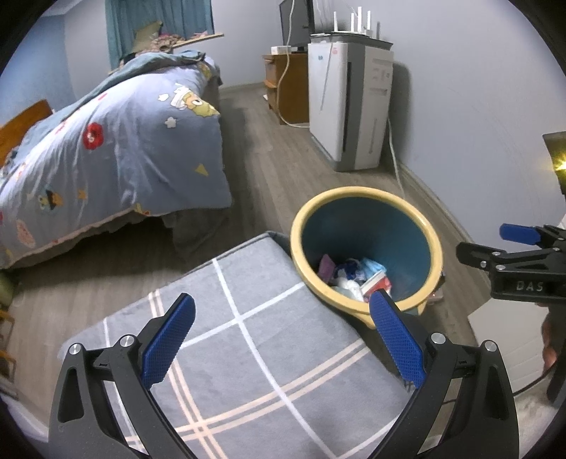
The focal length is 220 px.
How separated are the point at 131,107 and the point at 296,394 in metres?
0.64

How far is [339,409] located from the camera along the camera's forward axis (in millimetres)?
192

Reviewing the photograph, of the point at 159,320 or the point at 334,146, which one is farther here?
the point at 334,146

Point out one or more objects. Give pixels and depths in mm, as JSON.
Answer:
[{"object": "white air purifier", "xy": [350, 106], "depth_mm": 686}, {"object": "bin", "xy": [368, 198], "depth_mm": 403}, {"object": "grey checked cushion", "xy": [248, 353], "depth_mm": 253}, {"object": "blue cartoon quilt", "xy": [106, 141], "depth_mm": 370}]

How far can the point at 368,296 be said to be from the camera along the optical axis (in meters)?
0.45

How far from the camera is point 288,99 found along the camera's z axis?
46.88 inches

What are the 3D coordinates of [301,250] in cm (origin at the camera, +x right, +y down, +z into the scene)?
(2.6, 2.5, 31.4)

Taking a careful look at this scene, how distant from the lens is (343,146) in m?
0.82

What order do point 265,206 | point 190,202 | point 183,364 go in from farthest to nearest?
point 265,206
point 190,202
point 183,364

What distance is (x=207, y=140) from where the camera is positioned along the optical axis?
437mm

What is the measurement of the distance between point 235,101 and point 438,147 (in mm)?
1988

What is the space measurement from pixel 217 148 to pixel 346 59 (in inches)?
21.66

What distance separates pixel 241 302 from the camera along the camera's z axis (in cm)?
30.2

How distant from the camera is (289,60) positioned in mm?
989

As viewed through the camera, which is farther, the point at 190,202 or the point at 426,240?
the point at 190,202

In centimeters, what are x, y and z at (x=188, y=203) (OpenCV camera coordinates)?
(-24.0, -7.6, 50.8)

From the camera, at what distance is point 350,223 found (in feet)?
1.47

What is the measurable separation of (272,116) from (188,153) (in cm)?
124.8
